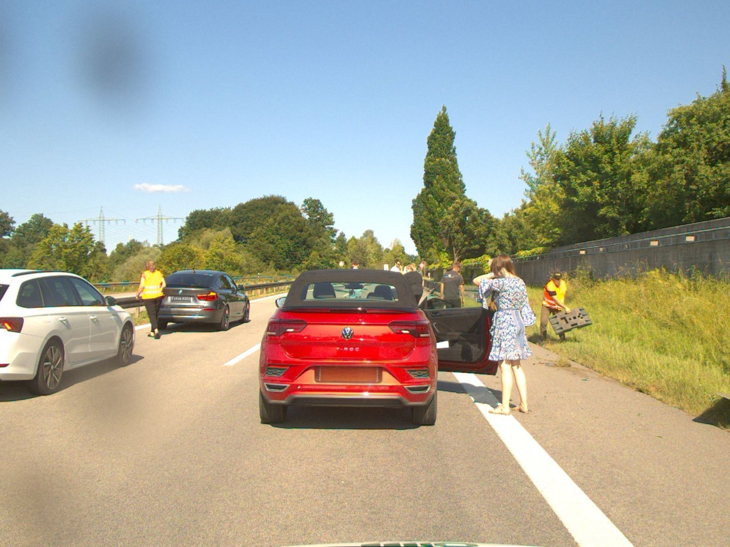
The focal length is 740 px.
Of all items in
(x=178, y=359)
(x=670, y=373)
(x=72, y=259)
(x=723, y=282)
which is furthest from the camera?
(x=72, y=259)

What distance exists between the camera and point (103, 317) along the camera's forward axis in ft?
34.9

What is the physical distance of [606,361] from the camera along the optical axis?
12.1m

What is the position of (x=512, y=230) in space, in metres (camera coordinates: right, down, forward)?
(10.39, -2.87, 51.56)

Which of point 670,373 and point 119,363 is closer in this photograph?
point 670,373

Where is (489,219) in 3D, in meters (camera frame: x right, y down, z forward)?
(8.89, -3.72, 52.44)

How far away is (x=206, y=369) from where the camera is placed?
37.8 feet

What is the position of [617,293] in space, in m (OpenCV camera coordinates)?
(7.67, 0.59, 22.22)

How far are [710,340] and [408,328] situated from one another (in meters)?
9.28

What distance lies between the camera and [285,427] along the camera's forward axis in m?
6.93

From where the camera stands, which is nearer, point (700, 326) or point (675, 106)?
point (700, 326)

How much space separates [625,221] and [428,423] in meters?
24.1

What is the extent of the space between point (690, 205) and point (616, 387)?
14.1 m

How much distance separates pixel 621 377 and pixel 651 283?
10194 mm

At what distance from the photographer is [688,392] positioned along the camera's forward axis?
29.6 feet

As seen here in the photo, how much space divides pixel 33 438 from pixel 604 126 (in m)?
27.6

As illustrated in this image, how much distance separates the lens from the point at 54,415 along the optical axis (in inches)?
308

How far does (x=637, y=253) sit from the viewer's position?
78.8 ft

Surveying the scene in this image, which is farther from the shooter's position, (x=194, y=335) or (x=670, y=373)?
(x=194, y=335)

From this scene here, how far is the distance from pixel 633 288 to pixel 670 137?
4.43 metres

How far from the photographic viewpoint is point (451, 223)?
5340cm

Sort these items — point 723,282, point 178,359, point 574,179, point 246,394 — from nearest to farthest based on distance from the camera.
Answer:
point 246,394 < point 178,359 < point 723,282 < point 574,179

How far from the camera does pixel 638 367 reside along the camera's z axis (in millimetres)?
10810
